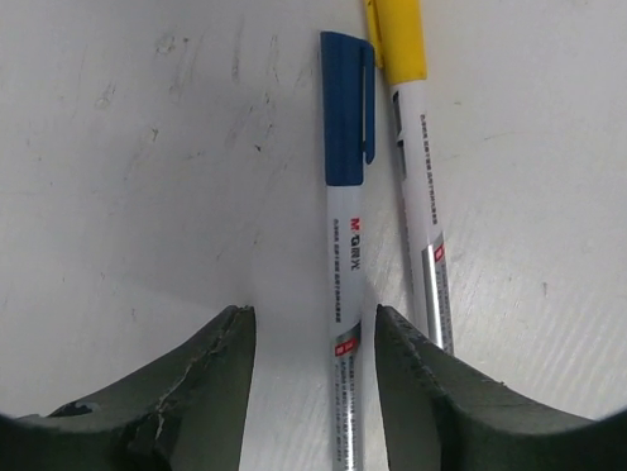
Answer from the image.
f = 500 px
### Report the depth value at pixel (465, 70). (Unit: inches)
5.7

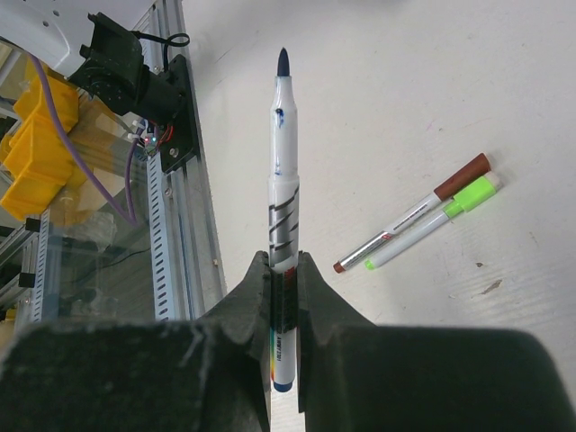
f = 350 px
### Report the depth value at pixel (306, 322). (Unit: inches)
3.1

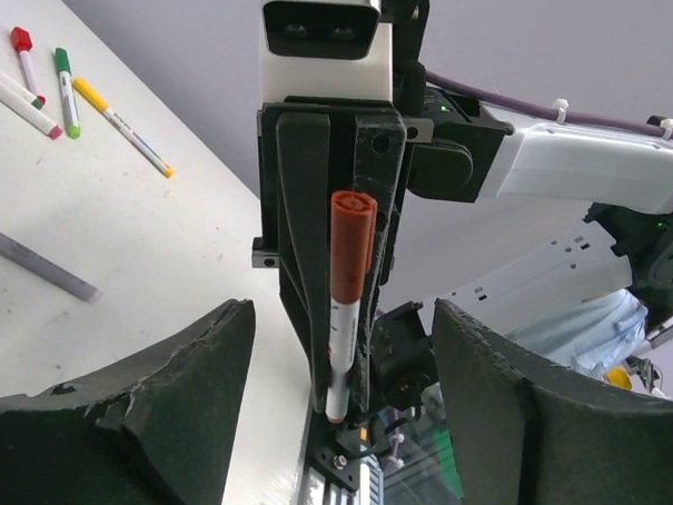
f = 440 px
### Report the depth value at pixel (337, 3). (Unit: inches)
5.7

